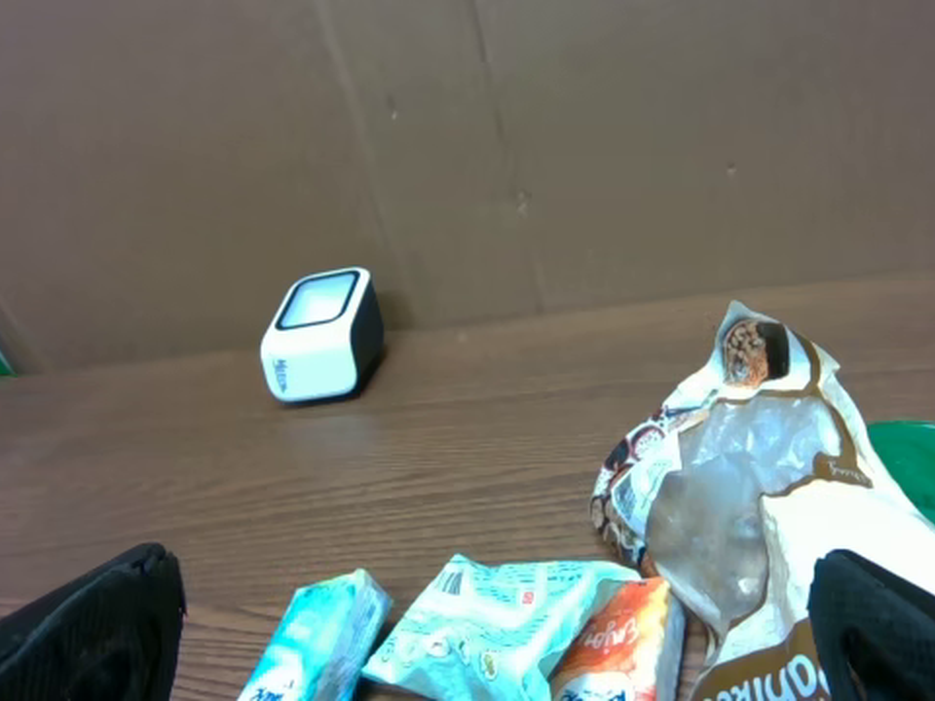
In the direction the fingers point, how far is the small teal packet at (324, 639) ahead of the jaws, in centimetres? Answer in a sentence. The fingertips would come level with the small teal packet at (324, 639) after a forward move of 13.2 centimetres.
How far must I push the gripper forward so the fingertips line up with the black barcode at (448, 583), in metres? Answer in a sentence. Counting only the direction the gripper points, the black barcode at (448, 583) is ahead of the jaw tips by 0.166 metres.
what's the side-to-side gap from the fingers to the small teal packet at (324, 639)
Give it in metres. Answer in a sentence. The lateral offset of the small teal packet at (324, 639) from the gripper fingertips is 0.085 metres left.
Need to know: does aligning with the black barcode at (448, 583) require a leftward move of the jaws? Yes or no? Yes.
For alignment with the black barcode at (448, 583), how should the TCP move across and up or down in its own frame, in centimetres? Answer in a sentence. In the tool frame, pointing the fingers straight at the black barcode at (448, 583) calls for a shift of 3.2 centimetres left and 16.7 centimetres down.
